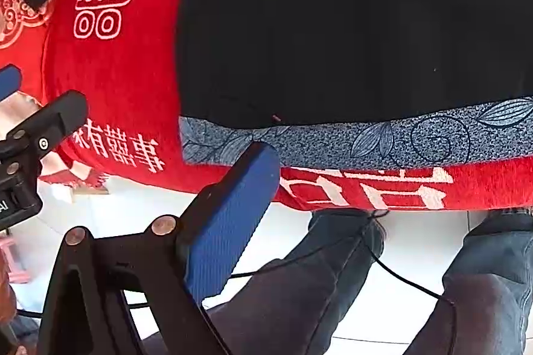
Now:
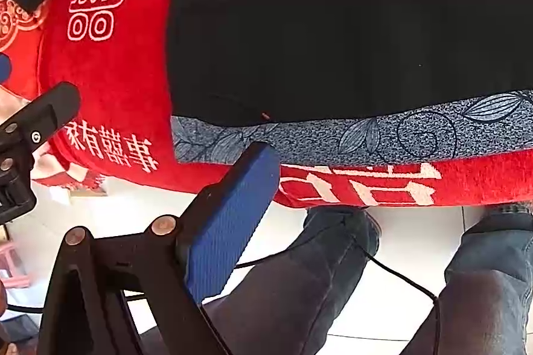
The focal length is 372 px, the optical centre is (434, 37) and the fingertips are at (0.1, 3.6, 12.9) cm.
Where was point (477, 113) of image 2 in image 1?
[491, 118]
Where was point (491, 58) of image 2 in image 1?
[505, 63]
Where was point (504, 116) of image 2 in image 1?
[518, 121]
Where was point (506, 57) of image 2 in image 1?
[520, 62]
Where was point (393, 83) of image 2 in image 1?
[407, 87]
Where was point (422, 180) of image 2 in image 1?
[433, 184]
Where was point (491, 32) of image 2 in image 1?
[505, 38]
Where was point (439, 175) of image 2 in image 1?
[451, 180]
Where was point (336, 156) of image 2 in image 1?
[348, 159]
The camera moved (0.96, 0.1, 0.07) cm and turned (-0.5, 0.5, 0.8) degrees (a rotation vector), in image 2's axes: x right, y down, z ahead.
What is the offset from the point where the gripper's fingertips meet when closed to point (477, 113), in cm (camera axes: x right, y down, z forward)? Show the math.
Same point in image 1: (491, 118)
Lens distortion: small
With the camera's turn undone = (491, 118) rotated by (0.5, -0.5, -0.8) degrees = (489, 114)
Disparity in x = 489 - 477 = 12 px
Pixels from centre = 489 - 434 = 55 px
Depth = (focal length · move right - pixels from centre · move ahead) / disparity = (372 · 0.96 - 55 · 0.07) / 12 = (357.12 - 3.85) / 12 = 353.27 / 12 = 29.4 cm
Right of the camera = (x - centre x) · depth / focal length = (477 - 434) · 29.4 / 372 = 3.4 cm
Down from the camera = (y - centre y) · depth / focal length = (113 - 37) · 29.4 / 372 = 6.0 cm
Offset = (right, down, depth) - fingertips = (3.4, 6.0, 29.4) - (0.1, 3.6, 12.9) = (3.3, 2.4, 16.5) cm
Is that point where the fingertips would close? no
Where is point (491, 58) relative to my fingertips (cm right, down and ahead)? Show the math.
Same point in image 1: (505, 63)
Lens distortion: too large to triangulate
Depth ≈ 29.4 cm
Right of the camera = (x - centre x) · depth / focal length = (491 - 434) · 29.4 / 372 = 4.5 cm
Down from the camera = (y - centre y) · depth / focal length = (58 - 37) · 29.4 / 372 = 1.7 cm
Offset = (right, down, depth) - fingertips = (4.5, 1.7, 29.4) - (0.1, 3.6, 12.9) = (4.4, -1.9, 16.5) cm
Is that point where the fingertips would close? no
